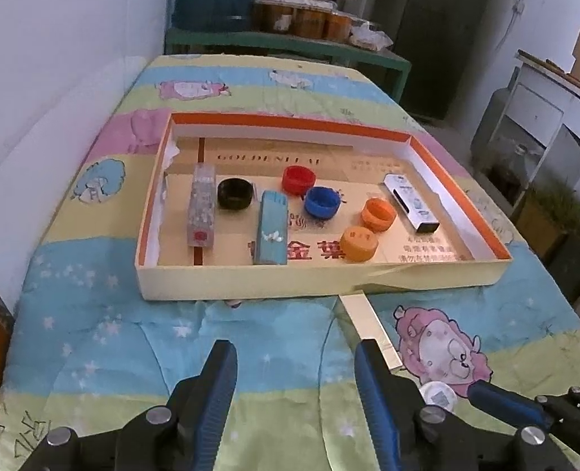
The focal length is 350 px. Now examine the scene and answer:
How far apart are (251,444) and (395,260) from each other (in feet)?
0.608

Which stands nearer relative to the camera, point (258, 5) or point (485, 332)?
point (485, 332)

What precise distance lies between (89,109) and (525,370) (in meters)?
0.506

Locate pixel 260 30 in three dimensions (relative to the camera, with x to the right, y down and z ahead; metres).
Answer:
(-0.098, -0.669, 0.985)

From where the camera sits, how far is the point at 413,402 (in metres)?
0.080

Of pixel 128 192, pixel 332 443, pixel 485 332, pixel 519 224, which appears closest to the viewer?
pixel 332 443

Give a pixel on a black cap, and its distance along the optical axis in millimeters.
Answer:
(236, 194), 282 millimeters

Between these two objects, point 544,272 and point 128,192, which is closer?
point 128,192

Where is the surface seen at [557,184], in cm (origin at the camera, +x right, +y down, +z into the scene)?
(116.7, -24.8, 117.8)

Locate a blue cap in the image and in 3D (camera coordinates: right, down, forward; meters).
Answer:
(322,202), at (0.029, -0.029, 0.305)

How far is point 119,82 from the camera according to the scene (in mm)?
449

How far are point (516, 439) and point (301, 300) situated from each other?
177 mm

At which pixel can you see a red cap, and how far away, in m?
(298, 178), 0.325 m

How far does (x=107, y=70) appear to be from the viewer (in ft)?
1.270

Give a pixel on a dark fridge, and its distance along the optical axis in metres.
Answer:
(438, 7), 1.642 metres

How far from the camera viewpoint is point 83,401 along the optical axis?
14.8 cm

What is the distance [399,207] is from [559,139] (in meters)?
1.247

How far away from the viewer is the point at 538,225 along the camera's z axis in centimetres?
114.5

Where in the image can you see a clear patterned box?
[202, 215]

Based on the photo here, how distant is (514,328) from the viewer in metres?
0.244

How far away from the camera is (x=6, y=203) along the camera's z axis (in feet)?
0.591

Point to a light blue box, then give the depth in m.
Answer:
(271, 229), 0.257 m

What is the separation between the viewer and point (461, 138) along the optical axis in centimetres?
211.7
